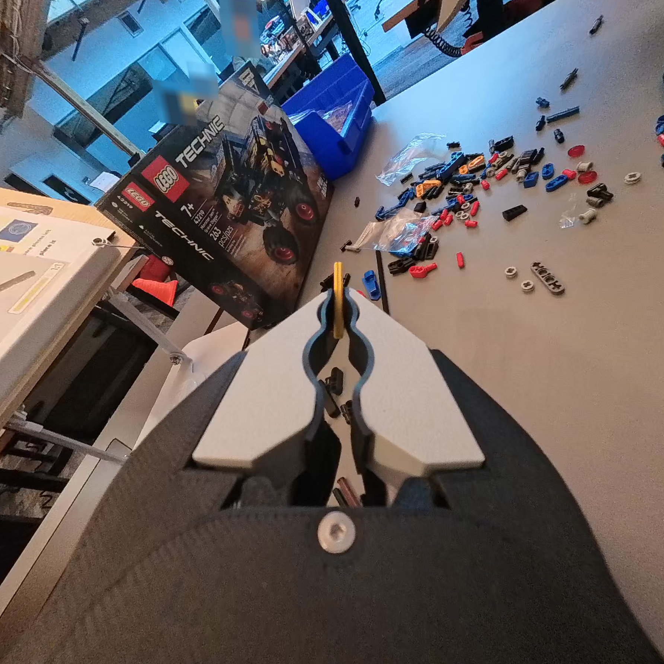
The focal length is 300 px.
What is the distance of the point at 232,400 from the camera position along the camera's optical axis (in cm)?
7.9

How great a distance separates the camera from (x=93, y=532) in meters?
0.055

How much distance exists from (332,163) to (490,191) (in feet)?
0.932

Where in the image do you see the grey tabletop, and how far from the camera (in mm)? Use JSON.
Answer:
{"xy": [562, 392], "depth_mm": 160}

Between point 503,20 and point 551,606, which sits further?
point 503,20

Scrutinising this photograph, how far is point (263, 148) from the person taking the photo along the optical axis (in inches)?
13.91

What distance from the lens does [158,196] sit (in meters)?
0.245

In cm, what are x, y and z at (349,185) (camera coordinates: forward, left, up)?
(45.6, -2.7, 22.7)

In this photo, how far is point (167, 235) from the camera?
274mm

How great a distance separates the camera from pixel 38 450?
2.412 meters

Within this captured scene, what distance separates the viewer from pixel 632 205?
0.187 meters

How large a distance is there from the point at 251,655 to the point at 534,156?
0.345 metres

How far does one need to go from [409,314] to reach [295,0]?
11.298 ft

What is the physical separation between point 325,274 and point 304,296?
36 mm

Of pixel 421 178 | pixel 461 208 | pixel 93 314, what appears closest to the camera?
pixel 461 208

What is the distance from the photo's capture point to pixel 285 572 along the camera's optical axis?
0.046 metres

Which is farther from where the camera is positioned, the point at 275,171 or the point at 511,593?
the point at 275,171

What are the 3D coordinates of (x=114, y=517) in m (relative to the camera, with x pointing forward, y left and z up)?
(0.057, 0.039, -0.034)
